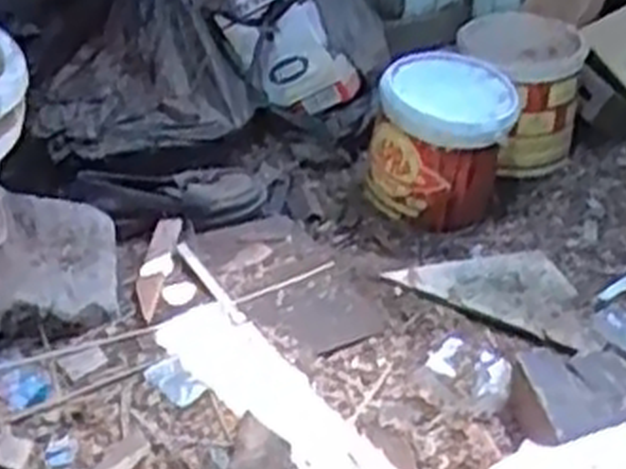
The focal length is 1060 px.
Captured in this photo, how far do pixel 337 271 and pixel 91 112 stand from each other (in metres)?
0.390

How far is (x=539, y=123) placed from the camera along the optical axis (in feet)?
4.765

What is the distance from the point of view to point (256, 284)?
4.236ft

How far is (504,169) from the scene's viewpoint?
148.1 centimetres

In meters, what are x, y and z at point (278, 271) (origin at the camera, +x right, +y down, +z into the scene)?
(-0.043, 0.045, 1.315)

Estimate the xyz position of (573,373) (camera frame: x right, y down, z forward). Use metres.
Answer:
(0.265, 0.141, 1.121)

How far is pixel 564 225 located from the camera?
4.709 ft

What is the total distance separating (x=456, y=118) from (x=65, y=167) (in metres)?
0.523

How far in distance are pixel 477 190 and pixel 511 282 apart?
0.140 metres

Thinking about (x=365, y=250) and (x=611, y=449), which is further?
(x=365, y=250)

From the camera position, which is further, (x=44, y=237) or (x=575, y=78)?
(x=575, y=78)

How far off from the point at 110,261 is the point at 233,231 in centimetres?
19.5

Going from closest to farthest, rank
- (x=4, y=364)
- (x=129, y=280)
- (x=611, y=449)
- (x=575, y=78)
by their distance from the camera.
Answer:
(x=611, y=449)
(x=4, y=364)
(x=129, y=280)
(x=575, y=78)

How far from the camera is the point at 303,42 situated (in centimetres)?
142.9

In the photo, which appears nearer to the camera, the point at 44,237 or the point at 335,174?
the point at 44,237

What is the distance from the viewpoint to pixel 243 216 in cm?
141.5

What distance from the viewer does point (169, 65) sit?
1.443 meters

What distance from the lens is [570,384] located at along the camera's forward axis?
1108 millimetres

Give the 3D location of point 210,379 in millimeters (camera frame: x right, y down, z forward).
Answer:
(-113, 159, 1169)

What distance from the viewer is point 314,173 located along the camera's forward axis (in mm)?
1502

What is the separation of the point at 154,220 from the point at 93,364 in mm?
256

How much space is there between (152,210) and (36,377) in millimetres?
306

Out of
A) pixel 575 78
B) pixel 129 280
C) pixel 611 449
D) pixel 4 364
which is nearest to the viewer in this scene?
pixel 611 449
